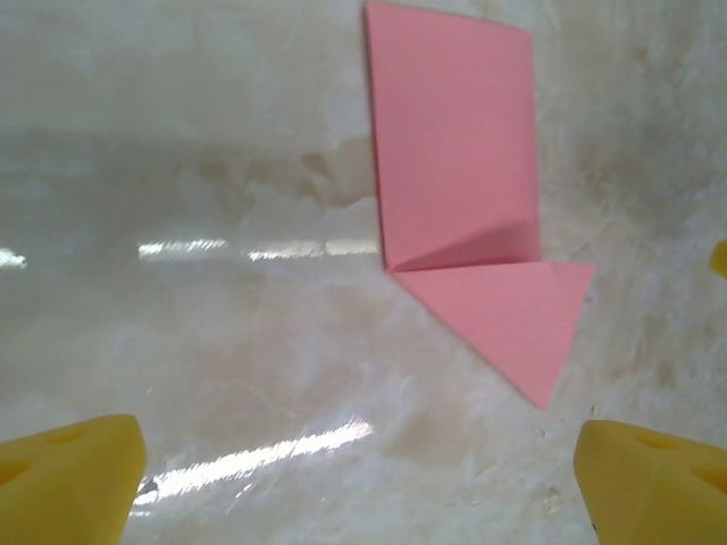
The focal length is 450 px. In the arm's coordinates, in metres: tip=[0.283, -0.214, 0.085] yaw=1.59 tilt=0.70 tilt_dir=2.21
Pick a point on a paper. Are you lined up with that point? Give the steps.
Paper: pixel (452, 87)
Spot straight below the gripper: (241, 363)
Offset right in the image ≈ 0.092 m
Offset up in the image ≈ 0.108 m
Image right, in the arm's axes = (cos(yaw), sin(yaw)) = (cos(1.59), sin(1.59)) = (-0.019, 1.000)
Image up, in the arm's axes = (-sin(yaw), cos(yaw)) = (-1.000, -0.019)
Move = offset right × image right + offset up × image up = 0.092 × (-0.019, 1.000) + 0.108 × (-1.000, -0.019) = (-0.110, 0.090) m
Target = tip + move = (0.283, -0.214) + (-0.110, 0.090) = (0.173, -0.124) m
Distance to move = √((-0.110)² + 0.090²) = 0.142 m
Lined up (within 0.02 m)? 0.142 ≥ 0.02, so no
